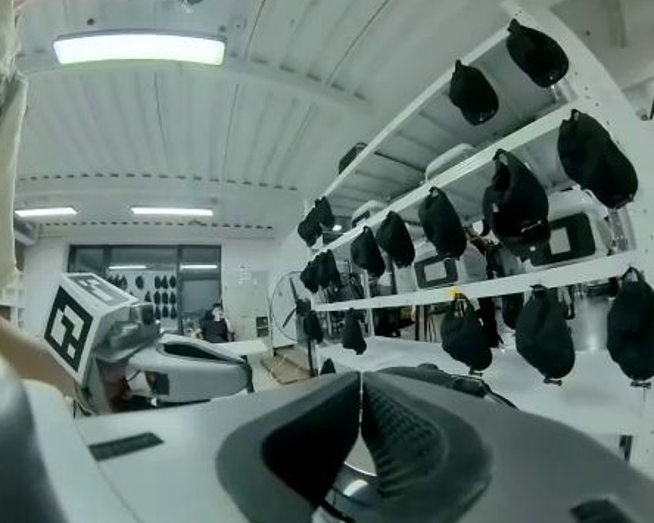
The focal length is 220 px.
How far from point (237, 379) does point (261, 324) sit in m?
4.47

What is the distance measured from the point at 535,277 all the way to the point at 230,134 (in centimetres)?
282.8

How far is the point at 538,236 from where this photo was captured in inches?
16.83

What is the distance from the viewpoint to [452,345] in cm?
60.4

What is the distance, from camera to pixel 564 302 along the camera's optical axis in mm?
1013

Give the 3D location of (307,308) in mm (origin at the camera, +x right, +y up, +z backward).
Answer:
(-220, -504, -2379)

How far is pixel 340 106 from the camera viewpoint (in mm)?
1805

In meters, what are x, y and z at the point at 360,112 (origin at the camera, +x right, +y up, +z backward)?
(0.269, 1.394, -1.853)

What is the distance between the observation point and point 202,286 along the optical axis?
14.152 ft

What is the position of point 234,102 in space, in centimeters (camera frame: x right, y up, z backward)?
(-90.9, 148.2, -182.6)

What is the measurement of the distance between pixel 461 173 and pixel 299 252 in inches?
173.91

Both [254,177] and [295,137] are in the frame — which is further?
[254,177]

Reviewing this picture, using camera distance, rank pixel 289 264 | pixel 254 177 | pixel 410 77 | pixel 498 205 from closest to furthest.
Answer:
pixel 498 205 < pixel 410 77 < pixel 254 177 < pixel 289 264

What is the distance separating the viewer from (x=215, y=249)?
4.58m

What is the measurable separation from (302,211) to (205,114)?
7.801 ft

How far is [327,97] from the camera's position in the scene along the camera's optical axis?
171.4 centimetres

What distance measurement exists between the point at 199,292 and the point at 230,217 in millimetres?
1606

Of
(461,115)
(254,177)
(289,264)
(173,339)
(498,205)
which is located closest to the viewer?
(173,339)

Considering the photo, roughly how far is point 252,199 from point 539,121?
352.6cm

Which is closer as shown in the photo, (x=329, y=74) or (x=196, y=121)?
(x=329, y=74)

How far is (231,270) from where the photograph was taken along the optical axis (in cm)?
447.7

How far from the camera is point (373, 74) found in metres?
1.61

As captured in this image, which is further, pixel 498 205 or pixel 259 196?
pixel 259 196
